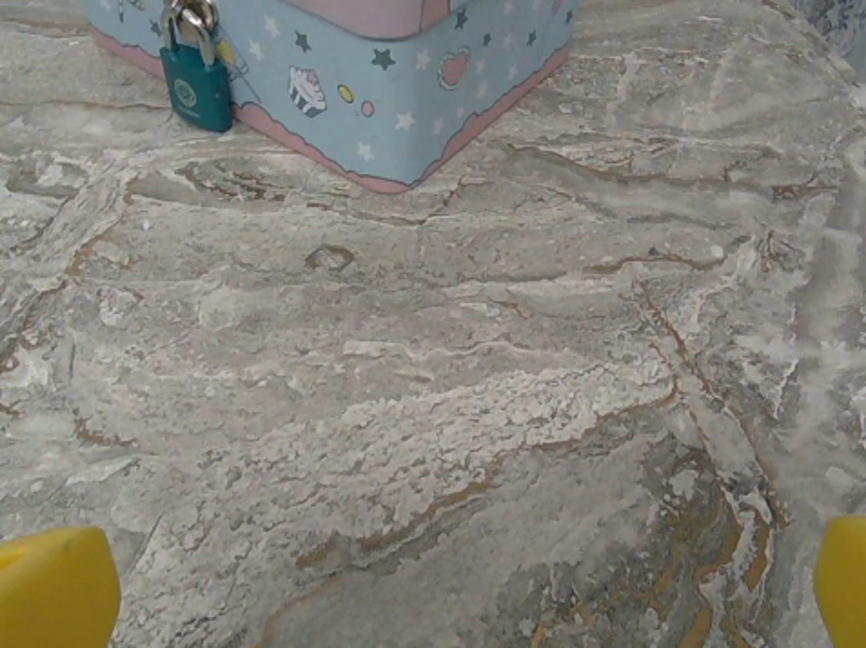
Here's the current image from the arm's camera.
To move the padlock off the picture by the shortest route, should it be slid left or right?
A. right
B. left
-> B
Suppose a check flags an error unless the padlock sits left of the gripper from the camera's view. Would the check pass?
A. no
B. yes
-> B
